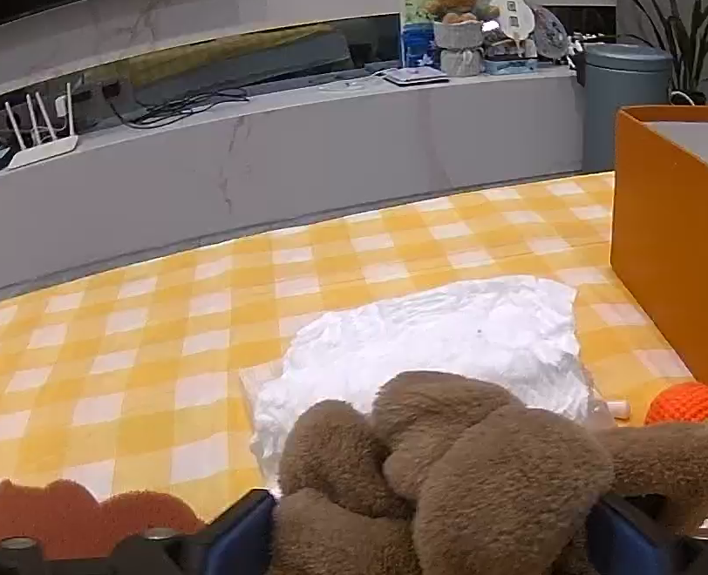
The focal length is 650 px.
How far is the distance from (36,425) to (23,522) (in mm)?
122

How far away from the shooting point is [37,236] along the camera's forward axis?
5.246 ft

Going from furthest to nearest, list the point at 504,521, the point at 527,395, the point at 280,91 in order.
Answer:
1. the point at 280,91
2. the point at 527,395
3. the point at 504,521

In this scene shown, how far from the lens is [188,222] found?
5.531 feet

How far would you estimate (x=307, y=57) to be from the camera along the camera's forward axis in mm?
1823

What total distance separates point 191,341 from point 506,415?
0.318 meters

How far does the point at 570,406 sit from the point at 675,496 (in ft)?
0.222

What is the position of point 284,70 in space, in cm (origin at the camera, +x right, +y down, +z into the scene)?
(-21.3, -63.7, 182.9)

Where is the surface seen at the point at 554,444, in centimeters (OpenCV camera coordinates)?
(3.8, 3.0, 11.6)

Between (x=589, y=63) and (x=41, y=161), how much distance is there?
4.769 ft

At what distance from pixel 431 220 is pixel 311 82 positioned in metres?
1.411

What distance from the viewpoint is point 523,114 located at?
1739mm

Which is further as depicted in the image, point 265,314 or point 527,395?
point 265,314

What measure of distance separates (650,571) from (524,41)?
193.0 centimetres

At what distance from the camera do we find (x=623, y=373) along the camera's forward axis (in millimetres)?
326

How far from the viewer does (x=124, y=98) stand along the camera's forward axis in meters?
1.746

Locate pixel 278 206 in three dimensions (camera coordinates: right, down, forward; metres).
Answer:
(-0.202, -0.215, 1.720)

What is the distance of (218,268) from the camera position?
507 mm

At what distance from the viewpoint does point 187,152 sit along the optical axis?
1.603 m

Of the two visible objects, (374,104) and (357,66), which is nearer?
(374,104)

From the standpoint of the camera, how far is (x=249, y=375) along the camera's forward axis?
35.4cm

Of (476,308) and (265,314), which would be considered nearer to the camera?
(476,308)

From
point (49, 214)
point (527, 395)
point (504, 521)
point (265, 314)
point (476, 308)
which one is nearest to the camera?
point (504, 521)
